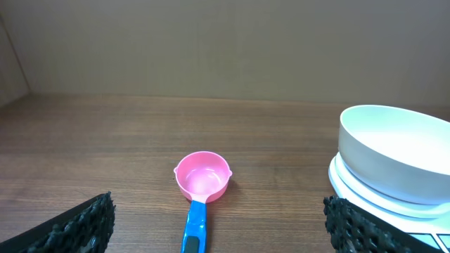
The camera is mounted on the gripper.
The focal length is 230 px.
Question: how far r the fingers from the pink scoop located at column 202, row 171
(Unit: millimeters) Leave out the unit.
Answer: 251

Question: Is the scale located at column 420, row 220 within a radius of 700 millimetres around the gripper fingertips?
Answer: yes

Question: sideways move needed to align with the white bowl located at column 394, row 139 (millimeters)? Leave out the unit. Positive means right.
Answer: 270

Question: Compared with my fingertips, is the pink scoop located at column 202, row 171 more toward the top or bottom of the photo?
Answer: top

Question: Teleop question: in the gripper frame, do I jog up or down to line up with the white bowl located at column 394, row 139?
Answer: down

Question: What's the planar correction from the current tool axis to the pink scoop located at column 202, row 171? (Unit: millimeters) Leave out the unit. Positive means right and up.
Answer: (-34, -138)

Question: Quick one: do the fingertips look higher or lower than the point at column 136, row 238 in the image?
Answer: higher

